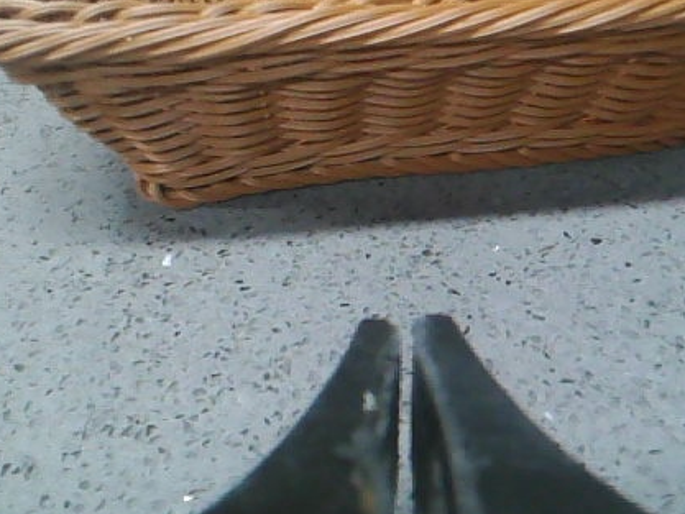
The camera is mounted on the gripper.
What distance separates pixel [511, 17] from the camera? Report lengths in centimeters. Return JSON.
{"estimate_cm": 17.2}
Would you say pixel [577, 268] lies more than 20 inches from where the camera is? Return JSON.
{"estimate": false}
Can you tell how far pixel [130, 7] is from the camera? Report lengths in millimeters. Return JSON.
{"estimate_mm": 180}
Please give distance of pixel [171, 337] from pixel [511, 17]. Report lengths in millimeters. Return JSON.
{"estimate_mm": 108}
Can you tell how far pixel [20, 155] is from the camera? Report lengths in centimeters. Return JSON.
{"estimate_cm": 26.9}
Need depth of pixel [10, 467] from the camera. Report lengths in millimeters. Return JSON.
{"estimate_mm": 174}
